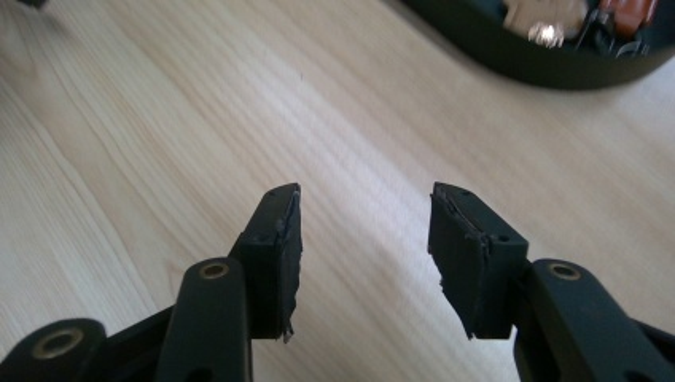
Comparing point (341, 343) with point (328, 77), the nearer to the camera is point (341, 343).
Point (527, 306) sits 7 centimetres from the camera.
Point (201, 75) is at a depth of 19 centimetres.
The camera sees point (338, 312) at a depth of 15 centimetres.
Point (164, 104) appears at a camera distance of 18 centimetres.
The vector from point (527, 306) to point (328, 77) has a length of 15 centimetres.
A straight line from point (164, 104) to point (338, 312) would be 14 centimetres long.
